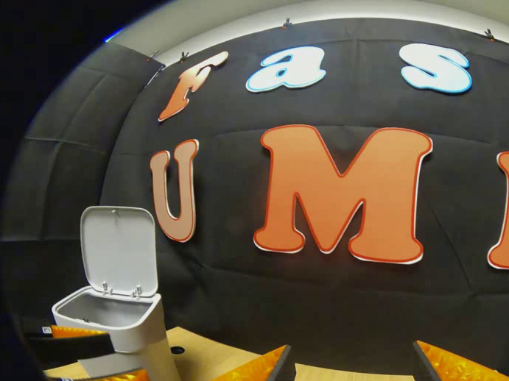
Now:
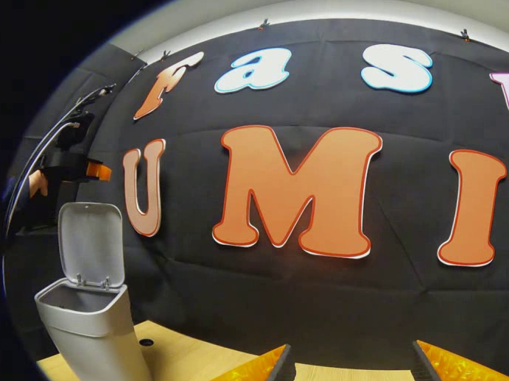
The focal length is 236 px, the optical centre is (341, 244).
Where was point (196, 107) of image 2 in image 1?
[227, 107]
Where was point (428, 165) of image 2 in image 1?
[476, 167]
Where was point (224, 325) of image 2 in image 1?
[263, 332]
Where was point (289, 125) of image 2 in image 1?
[333, 125]
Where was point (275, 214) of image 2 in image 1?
[323, 218]
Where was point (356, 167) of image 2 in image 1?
[407, 169]
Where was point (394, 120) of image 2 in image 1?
[439, 121]
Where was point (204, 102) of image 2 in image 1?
[235, 102]
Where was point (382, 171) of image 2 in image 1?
[432, 174]
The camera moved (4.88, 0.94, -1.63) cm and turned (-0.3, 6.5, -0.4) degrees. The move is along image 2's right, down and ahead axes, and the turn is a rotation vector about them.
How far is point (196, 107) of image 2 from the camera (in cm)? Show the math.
Same point in image 1: (227, 107)
Lens distortion: too large to triangulate
Depth by eye ~ 47.2 cm
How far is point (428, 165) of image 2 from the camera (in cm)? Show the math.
Same point in image 1: (476, 167)
Lens distortion: too large to triangulate
Depth by eye ~ 45.0 cm
